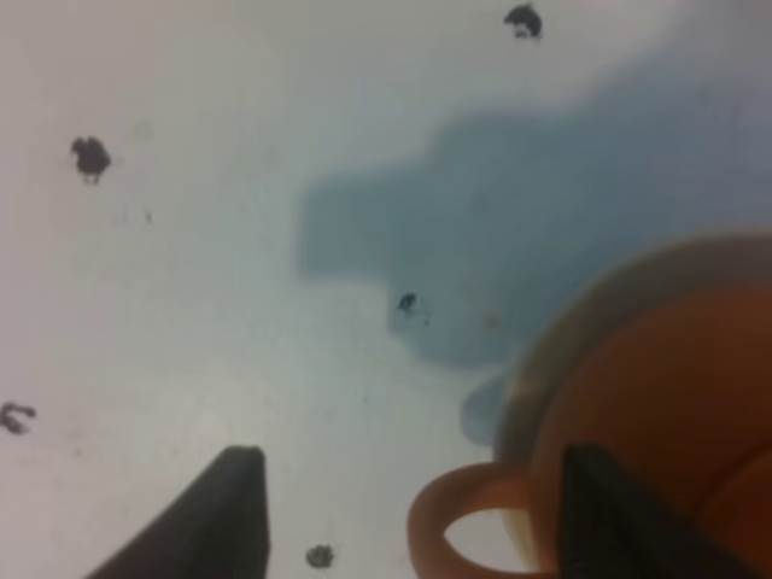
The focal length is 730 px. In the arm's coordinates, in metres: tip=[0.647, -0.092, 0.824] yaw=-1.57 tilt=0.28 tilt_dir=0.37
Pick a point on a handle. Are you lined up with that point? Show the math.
Handle: at (465, 491)
Spot straight below the gripper: (416, 377)
Gap right in the picture ~ 0.012 m
Gap up in the picture ~ -0.026 m
Picture right, in the arm's axes = (cos(yaw), sin(yaw)) = (cos(-1.57), sin(-1.57)) = (0.001, -1.000)
Picture up, in the arm's axes = (-sin(yaw), cos(yaw)) = (1.000, 0.001)
Move = gap right * picture right + gap up * picture up = 0.012 * (0.001, -1.000) + (-0.026) * (1.000, 0.001) = (-0.026, -0.012) m
Goal = tip + move = (0.647, -0.092) + (-0.026, -0.012) = (0.621, -0.104) m
Distance to move = sqrt((-0.026)**2 + (-0.012)**2) = 0.029 m
Lined up (within 0.02 m)? 0.029 >= 0.02, so no
